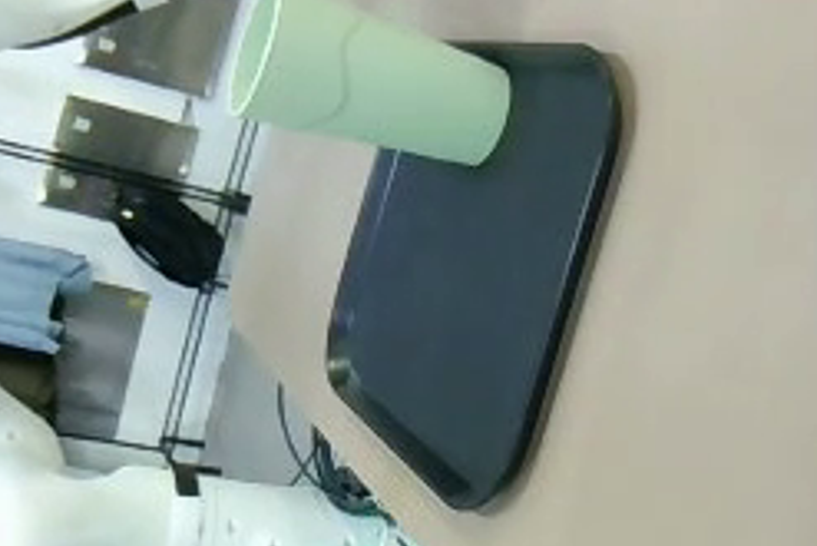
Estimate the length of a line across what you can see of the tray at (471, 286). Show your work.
Real size ≈ 26.3 cm
Edges: (407, 463), (533, 45)
Apparent size = √((533 - 407)² + (463 - 45)²) = 437 px
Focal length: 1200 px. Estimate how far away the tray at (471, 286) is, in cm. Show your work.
Distance from the camera = focal length × real size / apparent size = 1200 × 26.3 / 437 = 72.2 cm
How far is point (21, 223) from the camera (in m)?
4.121
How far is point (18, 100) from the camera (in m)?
3.988
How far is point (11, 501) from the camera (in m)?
1.005
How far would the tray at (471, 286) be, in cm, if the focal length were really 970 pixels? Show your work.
Distance from the camera = focal length × real size / apparent size = 970 × 26.3 / 437 = 58.4 cm
